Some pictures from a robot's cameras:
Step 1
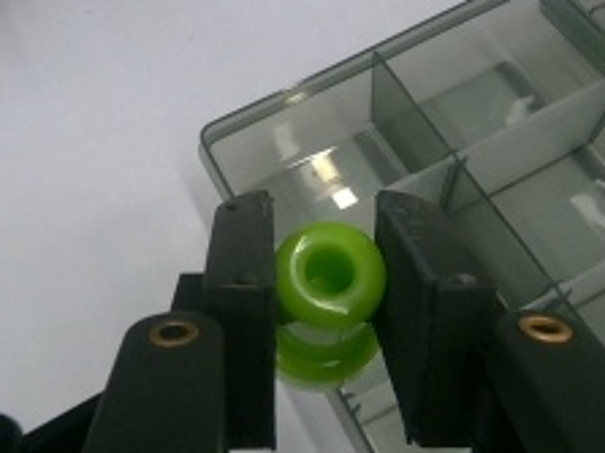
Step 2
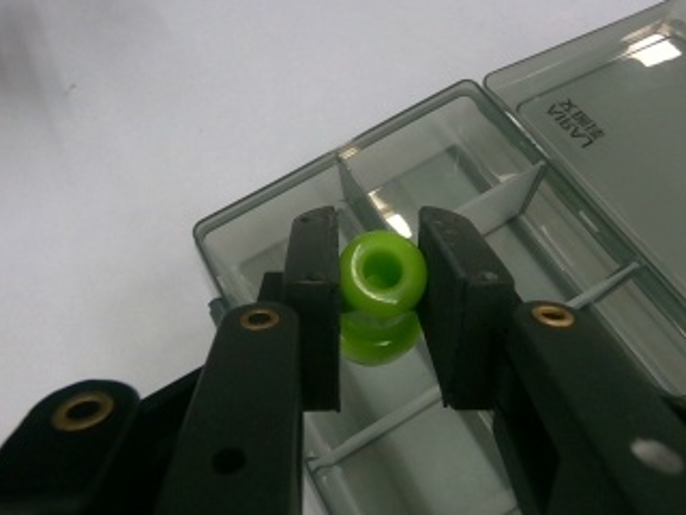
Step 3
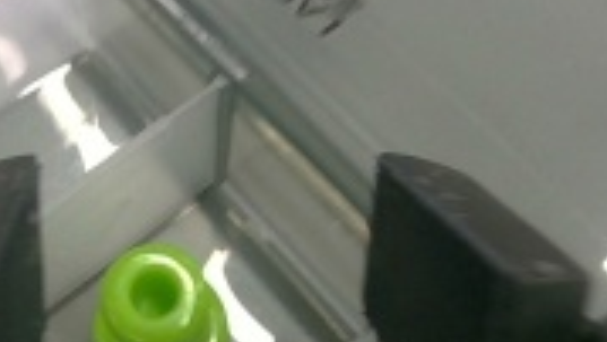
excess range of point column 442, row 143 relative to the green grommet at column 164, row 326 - 2.6 inches
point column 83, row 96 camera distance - 6.7 inches
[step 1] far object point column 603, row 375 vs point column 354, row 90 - point column 354, row 90
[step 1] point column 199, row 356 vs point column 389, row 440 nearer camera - point column 199, row 356
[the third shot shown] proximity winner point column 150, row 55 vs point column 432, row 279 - point column 432, row 279
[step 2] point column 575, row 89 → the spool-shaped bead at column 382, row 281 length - 7.6 inches
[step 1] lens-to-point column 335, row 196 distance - 8.7 inches
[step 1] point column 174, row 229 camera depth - 8.7 inches
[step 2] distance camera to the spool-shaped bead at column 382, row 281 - 4.0 inches
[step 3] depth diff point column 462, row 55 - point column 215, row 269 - 1.2 inches
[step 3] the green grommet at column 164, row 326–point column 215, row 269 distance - 1.8 inches
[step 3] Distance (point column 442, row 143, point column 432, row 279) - 3.6 inches
